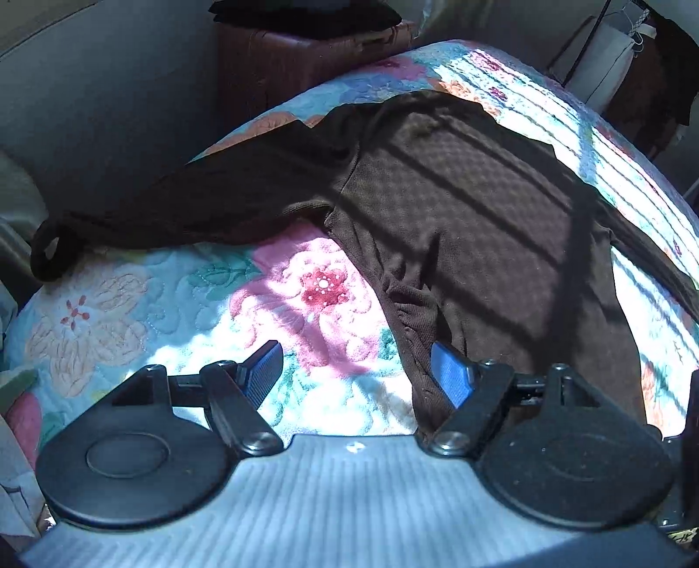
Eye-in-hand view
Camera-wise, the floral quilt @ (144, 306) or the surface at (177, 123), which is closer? The floral quilt @ (144, 306) is closer.
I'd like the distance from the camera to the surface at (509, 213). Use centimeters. The surface at (509, 213) sits about 37.6 cm away.
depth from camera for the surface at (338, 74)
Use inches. Around 20.1 in.
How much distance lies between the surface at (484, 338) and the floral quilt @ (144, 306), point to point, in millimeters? Around 310 mm.
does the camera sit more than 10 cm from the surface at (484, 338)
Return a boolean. true
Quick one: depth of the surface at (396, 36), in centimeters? The depth is 59.9 cm.
